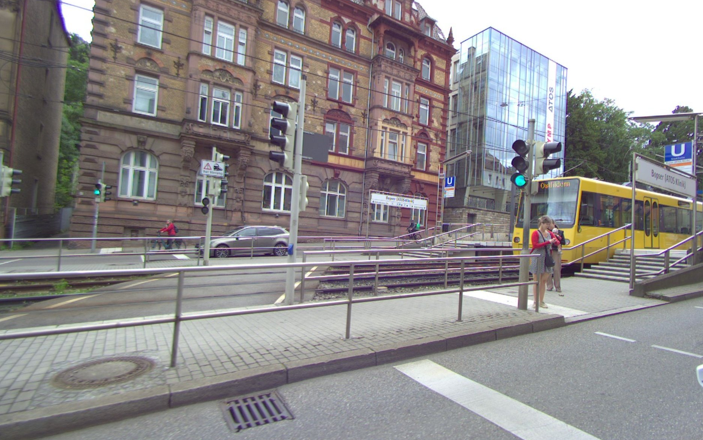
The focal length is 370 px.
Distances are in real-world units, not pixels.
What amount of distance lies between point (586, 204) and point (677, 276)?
4382 mm

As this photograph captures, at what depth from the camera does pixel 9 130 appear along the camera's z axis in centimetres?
1818

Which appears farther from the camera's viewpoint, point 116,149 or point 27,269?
point 116,149

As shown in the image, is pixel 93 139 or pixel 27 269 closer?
pixel 27 269

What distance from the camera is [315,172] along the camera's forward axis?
2581 centimetres

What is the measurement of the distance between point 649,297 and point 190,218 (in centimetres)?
2100

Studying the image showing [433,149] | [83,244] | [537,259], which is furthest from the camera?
[433,149]

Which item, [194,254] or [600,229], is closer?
[600,229]

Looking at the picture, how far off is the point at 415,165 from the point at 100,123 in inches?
857

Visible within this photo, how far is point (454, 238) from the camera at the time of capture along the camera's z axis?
2010 cm

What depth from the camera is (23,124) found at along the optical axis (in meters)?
20.5

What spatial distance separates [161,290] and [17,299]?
7.60 ft

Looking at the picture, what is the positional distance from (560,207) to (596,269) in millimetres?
3052

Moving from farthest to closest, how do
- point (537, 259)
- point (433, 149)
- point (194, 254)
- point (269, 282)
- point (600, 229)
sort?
point (433, 149) > point (194, 254) > point (600, 229) > point (269, 282) > point (537, 259)

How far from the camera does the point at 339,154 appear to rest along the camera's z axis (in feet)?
87.9

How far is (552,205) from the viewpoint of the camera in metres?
16.6

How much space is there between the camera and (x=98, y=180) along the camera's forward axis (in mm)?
18222

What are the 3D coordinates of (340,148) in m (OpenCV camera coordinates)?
(-0.96, -5.70, 30.77)

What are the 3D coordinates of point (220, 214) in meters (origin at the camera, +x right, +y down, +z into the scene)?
(-8.03, -0.35, 22.74)

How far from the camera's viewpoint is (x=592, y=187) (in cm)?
1348

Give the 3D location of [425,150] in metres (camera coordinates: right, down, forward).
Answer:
(6.33, -5.66, 31.29)

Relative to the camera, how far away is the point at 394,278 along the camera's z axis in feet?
35.1

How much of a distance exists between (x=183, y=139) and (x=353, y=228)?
41.3ft
